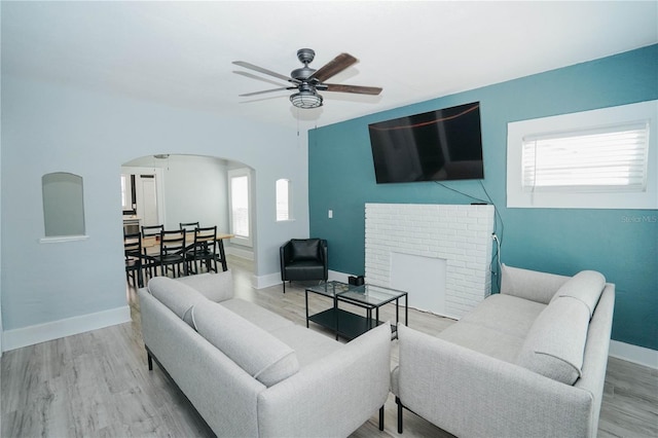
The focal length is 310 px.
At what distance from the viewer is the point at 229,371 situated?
4.83 ft

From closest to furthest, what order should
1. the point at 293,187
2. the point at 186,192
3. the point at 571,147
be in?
the point at 571,147 < the point at 293,187 < the point at 186,192

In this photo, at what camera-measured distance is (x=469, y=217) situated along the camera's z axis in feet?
11.8

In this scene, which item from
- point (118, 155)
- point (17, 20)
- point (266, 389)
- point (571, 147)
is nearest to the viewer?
point (266, 389)

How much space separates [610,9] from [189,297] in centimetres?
338

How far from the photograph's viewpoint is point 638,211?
270 cm

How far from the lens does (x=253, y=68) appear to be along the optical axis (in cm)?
200

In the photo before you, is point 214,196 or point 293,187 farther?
point 214,196

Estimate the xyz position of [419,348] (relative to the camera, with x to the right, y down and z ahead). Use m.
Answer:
(0.50, 0.71, 1.73)

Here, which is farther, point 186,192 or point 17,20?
point 186,192

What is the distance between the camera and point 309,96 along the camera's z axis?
2.40m

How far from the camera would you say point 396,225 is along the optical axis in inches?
168

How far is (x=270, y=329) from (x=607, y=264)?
3065 millimetres

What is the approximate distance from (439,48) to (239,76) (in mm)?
1863

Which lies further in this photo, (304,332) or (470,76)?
(470,76)

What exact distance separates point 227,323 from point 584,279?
2.62m

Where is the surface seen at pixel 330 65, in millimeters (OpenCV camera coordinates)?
(10, -1014, 2064)

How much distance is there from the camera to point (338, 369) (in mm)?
1534

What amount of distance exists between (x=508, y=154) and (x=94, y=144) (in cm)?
460

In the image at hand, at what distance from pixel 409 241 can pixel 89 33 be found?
3744 millimetres

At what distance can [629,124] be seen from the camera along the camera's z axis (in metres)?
2.70

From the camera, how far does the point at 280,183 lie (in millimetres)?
6008

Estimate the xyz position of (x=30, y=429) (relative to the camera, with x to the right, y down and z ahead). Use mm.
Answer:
(-1942, 1367, 2035)
